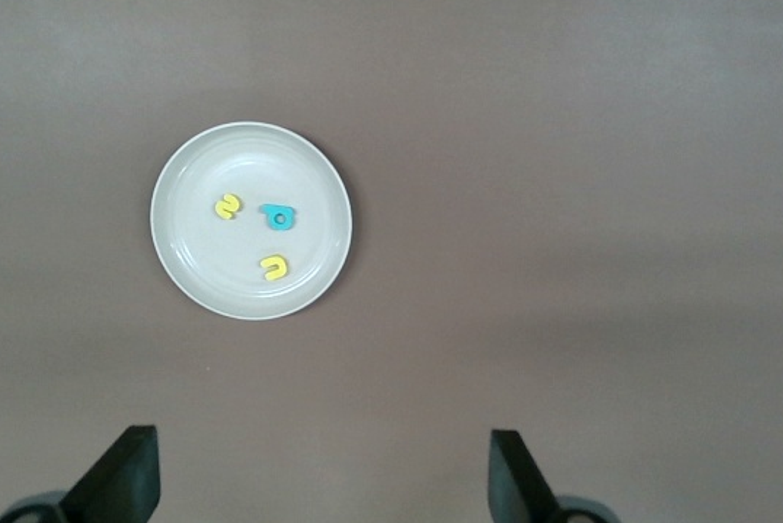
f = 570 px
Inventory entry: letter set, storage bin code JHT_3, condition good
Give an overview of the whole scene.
A round, pale plate sits on a plain brownish-grey surface, holding three small letter-shaped pieces. Two dark gripper fingers show at the bottom edge, and the rest of the surface is empty.

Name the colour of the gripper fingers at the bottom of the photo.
Black

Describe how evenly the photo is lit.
Soft and fairly even, with faint shadows

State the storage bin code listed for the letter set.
JHT_3

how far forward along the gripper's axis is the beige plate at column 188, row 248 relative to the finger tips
~41.5 cm

